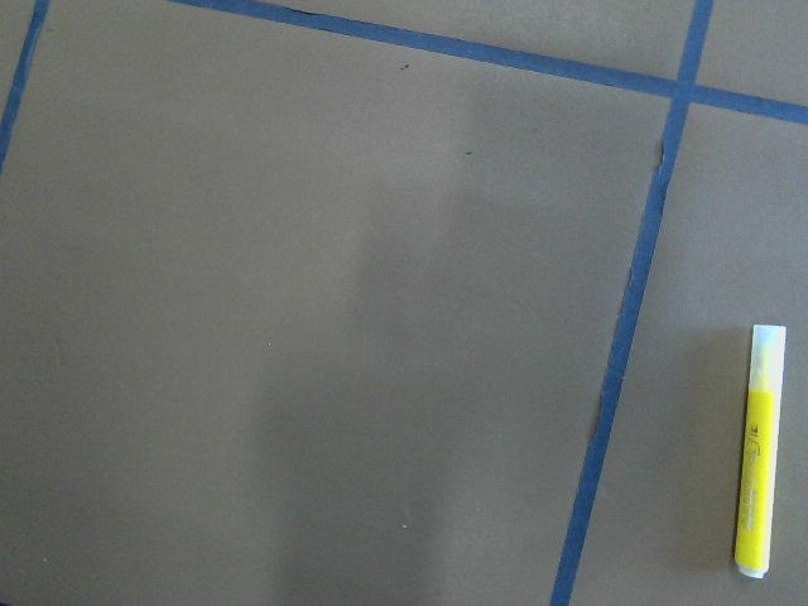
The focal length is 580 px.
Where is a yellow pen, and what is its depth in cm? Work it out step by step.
Location: (755, 498)
Edges: (750, 576), (769, 326)
Size in the image = √((769 − 750)² + (576 − 326)²) = 251 px
Actual size ≈ 13.1 cm
Depth = focal length × actual size ÷ size in the image = 580 × 13.1 ÷ 251 = 30.3 cm
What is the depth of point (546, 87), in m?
0.34
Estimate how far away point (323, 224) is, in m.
0.35
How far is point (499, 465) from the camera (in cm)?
33.0
